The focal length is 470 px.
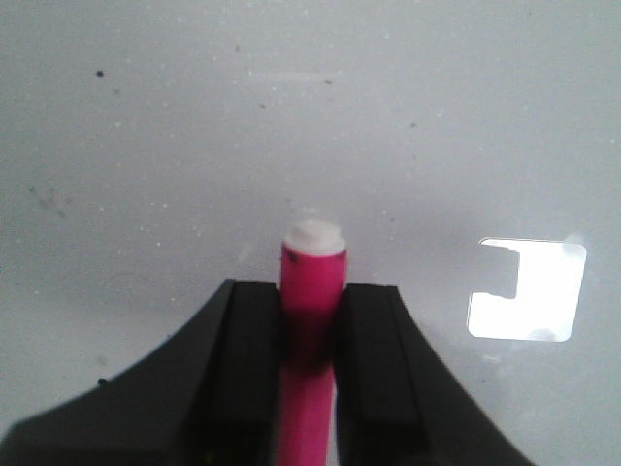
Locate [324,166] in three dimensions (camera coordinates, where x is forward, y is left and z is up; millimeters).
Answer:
(122, -3, 12)

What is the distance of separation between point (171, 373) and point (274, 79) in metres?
0.07

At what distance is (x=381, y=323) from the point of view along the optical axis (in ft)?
0.32

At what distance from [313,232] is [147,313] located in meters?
0.06

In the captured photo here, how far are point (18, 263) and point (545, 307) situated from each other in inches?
5.62

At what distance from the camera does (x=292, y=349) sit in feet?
0.37

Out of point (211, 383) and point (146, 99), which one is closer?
point (211, 383)

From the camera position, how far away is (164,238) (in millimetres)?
128

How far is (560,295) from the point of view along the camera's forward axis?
126mm

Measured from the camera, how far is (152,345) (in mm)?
134

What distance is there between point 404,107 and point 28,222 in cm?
10.4

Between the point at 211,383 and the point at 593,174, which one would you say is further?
the point at 593,174

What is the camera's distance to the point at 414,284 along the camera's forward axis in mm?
128

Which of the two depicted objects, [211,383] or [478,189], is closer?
[211,383]

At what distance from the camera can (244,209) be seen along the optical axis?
12.5 cm

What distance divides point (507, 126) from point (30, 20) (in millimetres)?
120

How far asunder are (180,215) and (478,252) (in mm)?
79

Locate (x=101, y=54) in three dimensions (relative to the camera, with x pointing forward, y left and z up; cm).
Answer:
(11.9, 5.2, 3.9)

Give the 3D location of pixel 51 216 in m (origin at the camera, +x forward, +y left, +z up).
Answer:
(0.128, 0.069, -0.001)

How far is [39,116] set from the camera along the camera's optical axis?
0.403 feet

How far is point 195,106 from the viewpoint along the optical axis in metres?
0.12
